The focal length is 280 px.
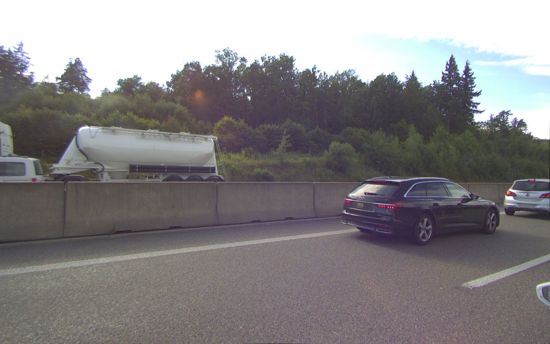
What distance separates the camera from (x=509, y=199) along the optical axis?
1127cm

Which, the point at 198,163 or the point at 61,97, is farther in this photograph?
the point at 61,97

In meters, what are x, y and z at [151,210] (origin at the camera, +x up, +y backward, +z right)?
(-0.89, -7.14, -3.19)

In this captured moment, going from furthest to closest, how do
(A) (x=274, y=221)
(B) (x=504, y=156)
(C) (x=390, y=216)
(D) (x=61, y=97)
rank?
1. (B) (x=504, y=156)
2. (D) (x=61, y=97)
3. (A) (x=274, y=221)
4. (C) (x=390, y=216)

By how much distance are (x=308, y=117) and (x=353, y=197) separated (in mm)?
71180

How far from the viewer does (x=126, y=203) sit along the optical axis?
6.89 meters

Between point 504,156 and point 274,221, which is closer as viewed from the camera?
point 274,221

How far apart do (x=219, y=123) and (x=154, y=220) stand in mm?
39291

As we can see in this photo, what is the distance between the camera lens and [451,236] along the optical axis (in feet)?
23.0

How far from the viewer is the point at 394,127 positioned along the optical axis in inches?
3099

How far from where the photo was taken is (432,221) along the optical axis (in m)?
6.40

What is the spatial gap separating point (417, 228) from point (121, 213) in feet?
22.5

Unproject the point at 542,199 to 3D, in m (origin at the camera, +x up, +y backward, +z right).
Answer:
(-0.90, -10.42, 9.82)

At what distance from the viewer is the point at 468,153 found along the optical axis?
60.1 metres

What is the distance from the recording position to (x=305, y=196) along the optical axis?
31.7ft

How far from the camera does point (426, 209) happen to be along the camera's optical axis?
6289 millimetres

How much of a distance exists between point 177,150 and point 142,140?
2.02 metres

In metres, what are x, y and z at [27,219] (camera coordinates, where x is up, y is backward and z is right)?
(-0.91, -5.89, -5.21)

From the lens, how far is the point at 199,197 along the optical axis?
7780 millimetres

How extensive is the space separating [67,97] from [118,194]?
50.4m

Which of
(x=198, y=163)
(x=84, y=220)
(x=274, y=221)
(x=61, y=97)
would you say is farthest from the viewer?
(x=61, y=97)

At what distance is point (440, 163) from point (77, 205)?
196ft
